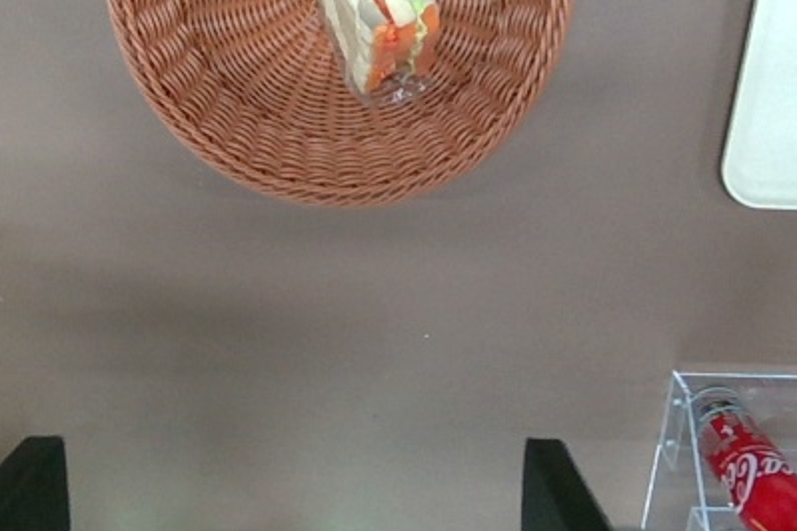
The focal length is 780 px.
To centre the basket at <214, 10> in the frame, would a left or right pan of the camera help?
Left.
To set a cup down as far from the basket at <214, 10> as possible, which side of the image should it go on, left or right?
Right.
